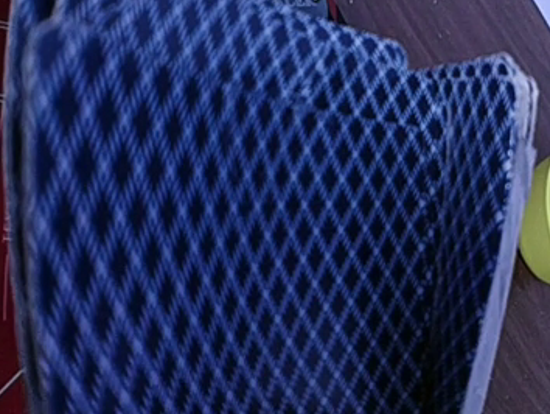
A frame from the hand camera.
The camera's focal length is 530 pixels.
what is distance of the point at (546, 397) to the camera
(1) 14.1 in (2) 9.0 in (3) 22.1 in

(1) 14.1 in

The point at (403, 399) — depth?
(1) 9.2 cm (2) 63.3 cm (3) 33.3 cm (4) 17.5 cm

(1) 9.2 cm

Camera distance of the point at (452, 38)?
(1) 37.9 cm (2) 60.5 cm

(1) 37.9 cm

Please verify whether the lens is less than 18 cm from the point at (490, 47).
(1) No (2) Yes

(1) No

